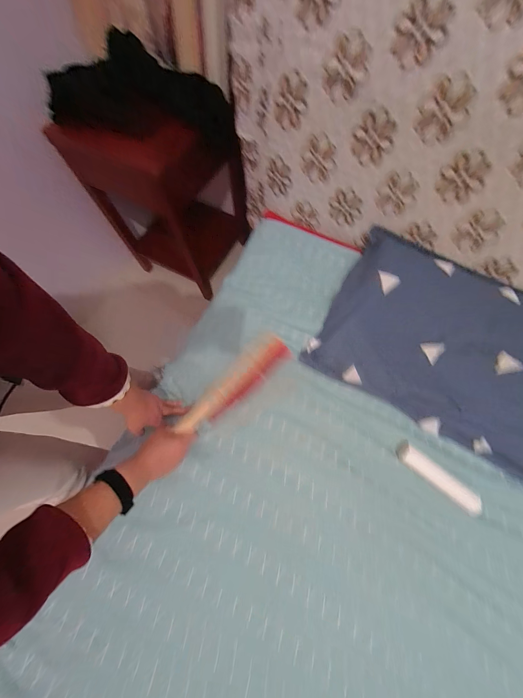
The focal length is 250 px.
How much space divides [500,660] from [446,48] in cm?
110.5

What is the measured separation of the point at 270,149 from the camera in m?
0.619

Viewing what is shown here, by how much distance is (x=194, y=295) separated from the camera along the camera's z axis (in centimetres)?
139.8

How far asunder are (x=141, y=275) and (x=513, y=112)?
1.456 m

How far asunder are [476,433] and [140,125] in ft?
4.335

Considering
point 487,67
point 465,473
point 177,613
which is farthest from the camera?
point 465,473

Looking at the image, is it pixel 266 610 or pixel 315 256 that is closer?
pixel 266 610

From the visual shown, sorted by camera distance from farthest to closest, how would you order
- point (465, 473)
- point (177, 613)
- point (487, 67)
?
1. point (465, 473)
2. point (177, 613)
3. point (487, 67)

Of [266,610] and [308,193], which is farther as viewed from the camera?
[308,193]

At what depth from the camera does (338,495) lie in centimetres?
54.7

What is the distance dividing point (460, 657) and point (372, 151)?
101.3 centimetres

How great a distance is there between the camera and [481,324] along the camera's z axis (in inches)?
22.55

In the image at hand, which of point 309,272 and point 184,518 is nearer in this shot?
point 184,518

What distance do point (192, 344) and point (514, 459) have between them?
812mm

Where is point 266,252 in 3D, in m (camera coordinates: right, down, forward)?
(0.013, -0.279, 0.712)

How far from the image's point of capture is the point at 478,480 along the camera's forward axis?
0.552 meters

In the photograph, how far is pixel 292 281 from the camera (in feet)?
2.296

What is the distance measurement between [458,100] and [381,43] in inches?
6.60

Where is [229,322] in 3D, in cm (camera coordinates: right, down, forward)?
(-8.8, -7.4, 68.7)

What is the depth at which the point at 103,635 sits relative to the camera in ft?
1.549

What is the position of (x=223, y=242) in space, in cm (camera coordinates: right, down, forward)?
(-22.1, -61.2, 141.7)

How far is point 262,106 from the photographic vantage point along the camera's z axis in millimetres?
584

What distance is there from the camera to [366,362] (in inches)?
23.85
